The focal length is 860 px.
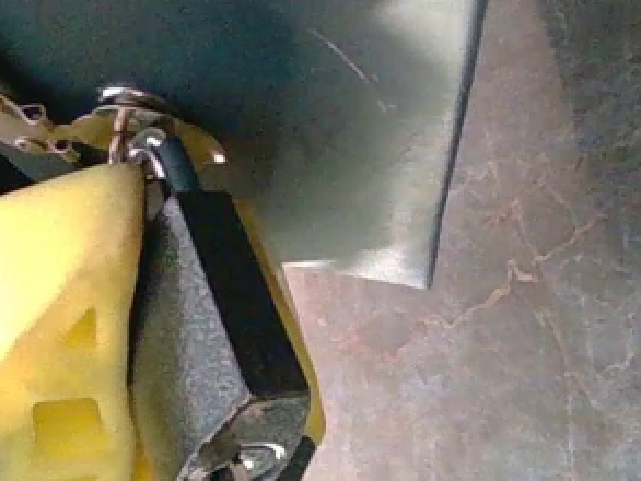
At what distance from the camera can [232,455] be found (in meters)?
0.094

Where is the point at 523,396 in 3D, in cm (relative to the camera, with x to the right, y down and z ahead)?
(4.8, 3.7, 20.5)

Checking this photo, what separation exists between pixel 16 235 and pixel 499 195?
0.462ft

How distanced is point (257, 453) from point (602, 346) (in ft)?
0.335

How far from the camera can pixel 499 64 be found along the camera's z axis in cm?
22.1

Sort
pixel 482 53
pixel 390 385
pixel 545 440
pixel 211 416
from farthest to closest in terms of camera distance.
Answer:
pixel 390 385
pixel 482 53
pixel 545 440
pixel 211 416

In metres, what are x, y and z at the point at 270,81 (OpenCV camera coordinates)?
(-0.007, -0.020, 0.109)

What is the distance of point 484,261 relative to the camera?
8.89 inches

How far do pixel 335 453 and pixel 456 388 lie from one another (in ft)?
0.376

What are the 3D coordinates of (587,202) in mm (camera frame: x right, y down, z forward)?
(56, -8, 182)

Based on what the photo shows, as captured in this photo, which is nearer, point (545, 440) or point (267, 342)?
point (267, 342)

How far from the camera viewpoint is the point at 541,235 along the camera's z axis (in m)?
0.199

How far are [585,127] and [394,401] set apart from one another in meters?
0.129

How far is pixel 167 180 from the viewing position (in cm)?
10.6

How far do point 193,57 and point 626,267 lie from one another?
0.102 m

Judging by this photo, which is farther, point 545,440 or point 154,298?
point 545,440

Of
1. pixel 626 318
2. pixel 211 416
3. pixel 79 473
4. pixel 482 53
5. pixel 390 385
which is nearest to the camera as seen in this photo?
pixel 211 416

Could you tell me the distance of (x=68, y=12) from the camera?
100 millimetres

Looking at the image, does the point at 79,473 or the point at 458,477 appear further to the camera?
the point at 458,477

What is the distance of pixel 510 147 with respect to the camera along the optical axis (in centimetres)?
21.5

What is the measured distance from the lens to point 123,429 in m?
0.109

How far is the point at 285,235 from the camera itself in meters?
0.159

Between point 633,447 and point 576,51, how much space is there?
0.084m
